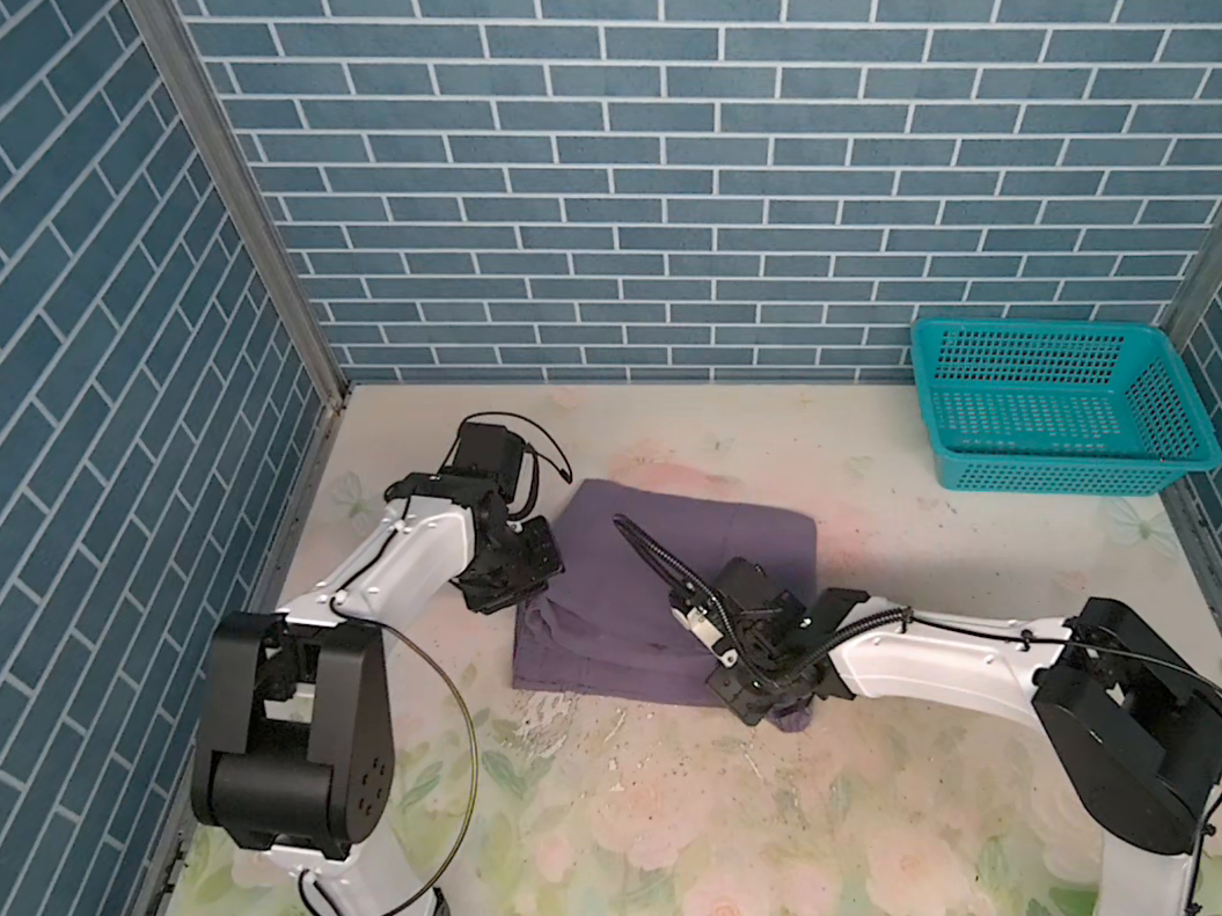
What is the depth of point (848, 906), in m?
0.804
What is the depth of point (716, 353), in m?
1.232
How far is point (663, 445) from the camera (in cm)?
116.8
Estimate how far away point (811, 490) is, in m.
1.121
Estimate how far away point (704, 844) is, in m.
0.837
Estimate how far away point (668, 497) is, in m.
1.115
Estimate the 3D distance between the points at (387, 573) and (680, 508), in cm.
59.8
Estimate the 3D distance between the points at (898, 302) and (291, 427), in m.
0.852
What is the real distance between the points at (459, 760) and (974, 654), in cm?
57.5
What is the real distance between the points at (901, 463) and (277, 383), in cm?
83.8
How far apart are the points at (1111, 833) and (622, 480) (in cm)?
74.0
